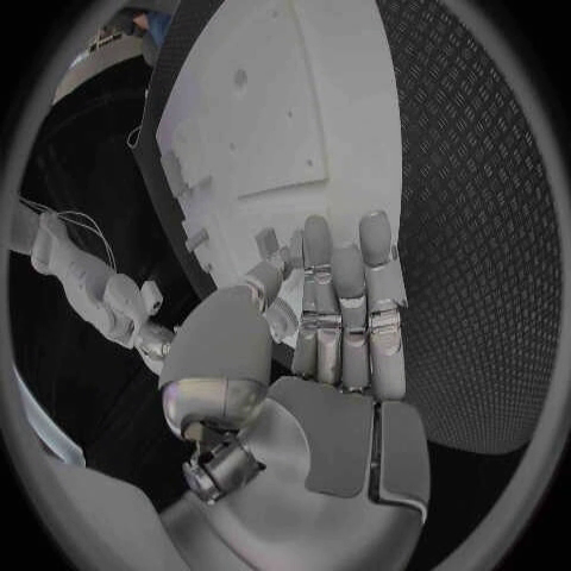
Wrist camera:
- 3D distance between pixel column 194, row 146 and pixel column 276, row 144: 131 millimetres
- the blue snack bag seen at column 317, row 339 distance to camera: can't see any blue snack bag
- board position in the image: column 275, row 107
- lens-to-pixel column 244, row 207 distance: 173 millimetres
